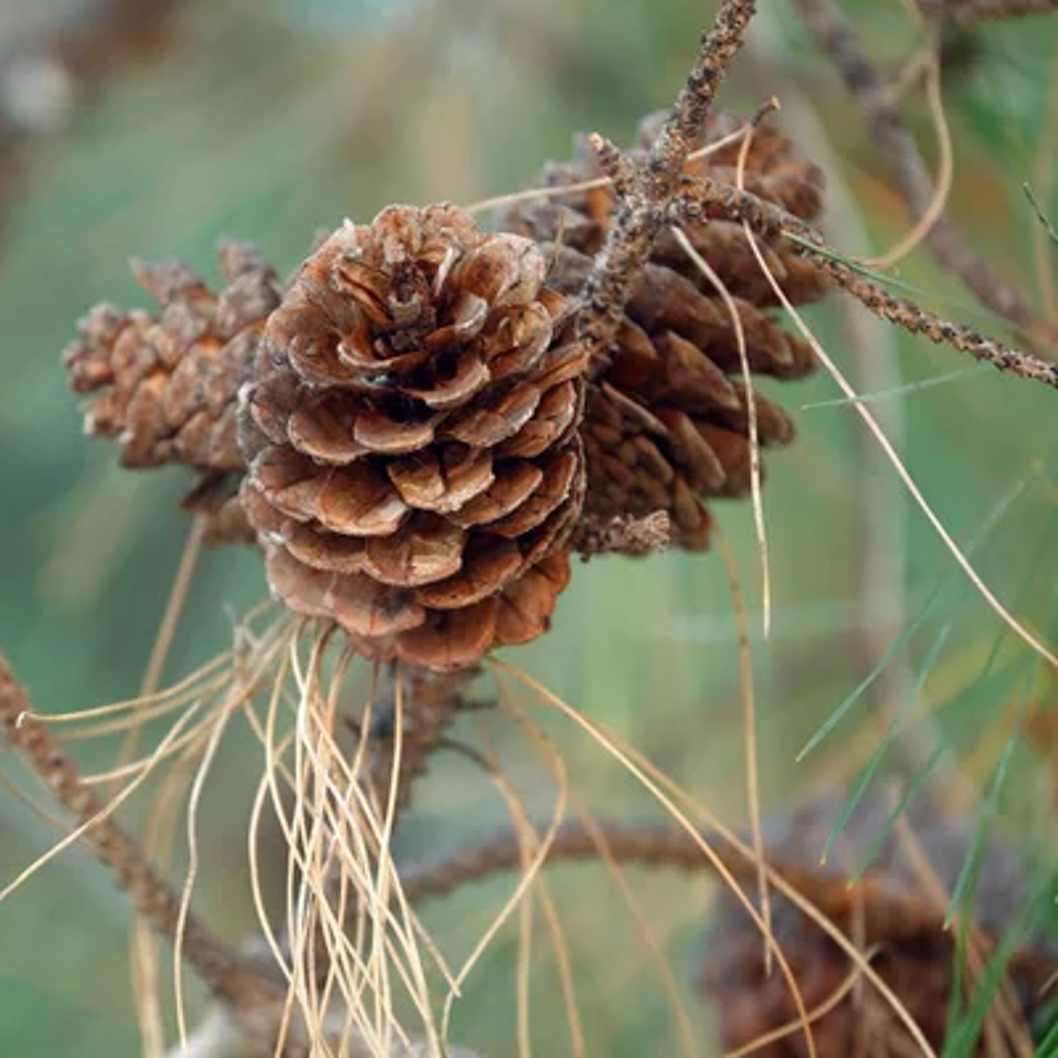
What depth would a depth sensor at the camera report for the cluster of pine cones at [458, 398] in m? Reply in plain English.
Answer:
Estimated at 0.352 m.
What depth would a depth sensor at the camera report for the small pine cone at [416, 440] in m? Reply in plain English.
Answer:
Estimated at 0.353 m.
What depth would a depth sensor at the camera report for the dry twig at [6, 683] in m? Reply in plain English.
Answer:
Estimated at 0.391 m.
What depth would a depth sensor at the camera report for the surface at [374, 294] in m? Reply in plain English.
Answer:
Estimated at 0.359 m.
